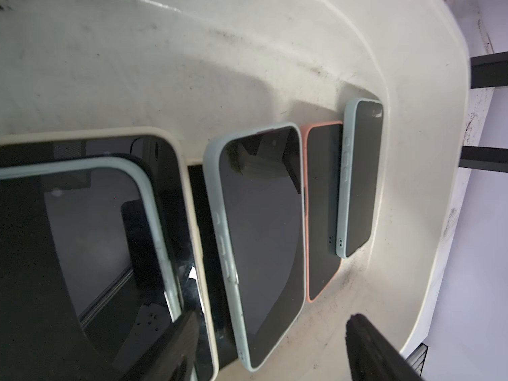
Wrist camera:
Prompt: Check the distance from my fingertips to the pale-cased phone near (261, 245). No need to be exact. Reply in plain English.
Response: About 2 in straight-line.

